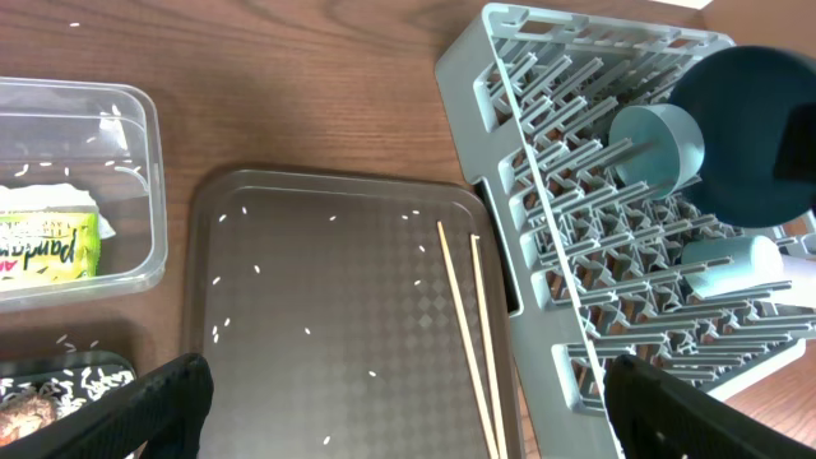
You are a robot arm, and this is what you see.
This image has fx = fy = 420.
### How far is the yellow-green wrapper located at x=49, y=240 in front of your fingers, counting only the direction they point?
Close to 6.9 inches.

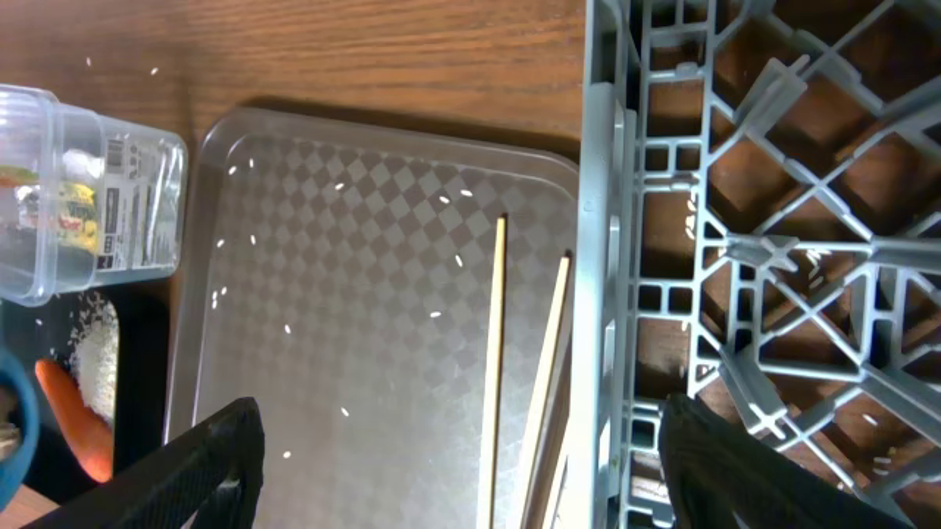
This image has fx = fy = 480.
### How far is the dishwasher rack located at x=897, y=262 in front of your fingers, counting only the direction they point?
Close to 3.9 inches.

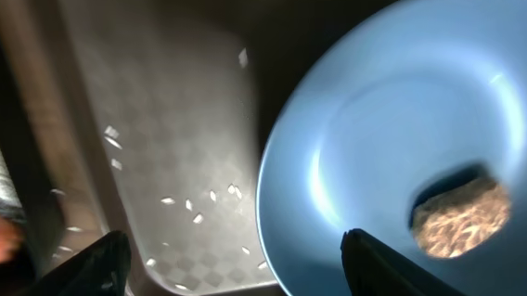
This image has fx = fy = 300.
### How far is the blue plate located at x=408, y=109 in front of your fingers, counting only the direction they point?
Close to 3.9 inches.

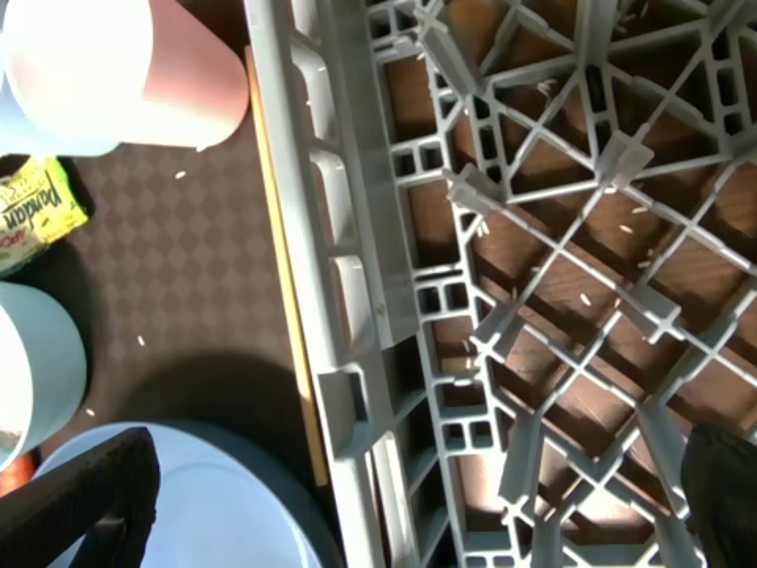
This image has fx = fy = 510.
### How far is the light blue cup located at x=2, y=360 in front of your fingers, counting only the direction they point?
Close to 7.9 inches.

